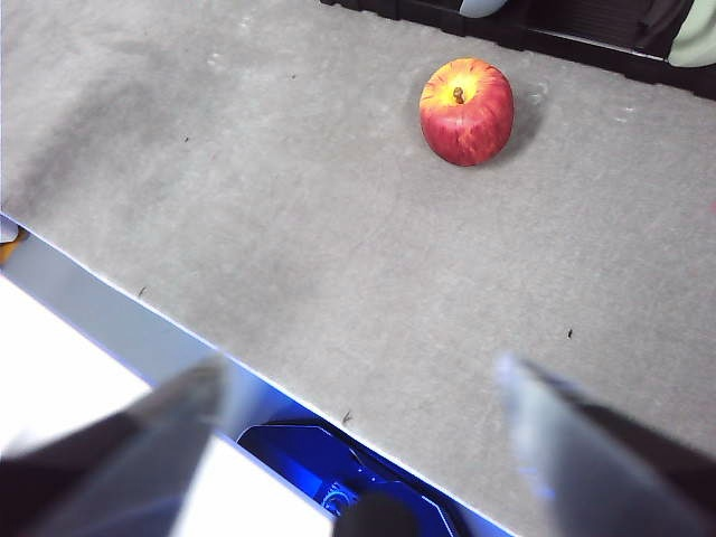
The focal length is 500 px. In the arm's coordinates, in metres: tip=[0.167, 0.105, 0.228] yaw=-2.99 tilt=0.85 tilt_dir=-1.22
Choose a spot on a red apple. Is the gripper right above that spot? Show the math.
Red apple: at (467, 112)
Spot straight below the gripper: (439, 454)
Error right in the picture: about 0.038 m
Error up in the picture: about 0.218 m
Picture right, in the arm's axes = (cos(yaw), sin(yaw)) = (cos(-2.99), sin(-2.99)) = (-0.989, -0.151)
Picture up, in the arm's axes = (-sin(yaw), cos(yaw)) = (0.151, -0.989)
Move = error right * picture right + error up * picture up = 0.038 * (-0.989, -0.151) + 0.218 * (0.151, -0.989) = (-0.005, -0.221) m
Goal = tip + move = (0.167, 0.105) + (-0.005, -0.221) = (0.162, -0.116) m
Length of the move = sqrt((-0.005)^2 + (-0.221)^2) = 0.221 m
Lined up (within 0.02 m)? 0.221 >= 0.02, so no
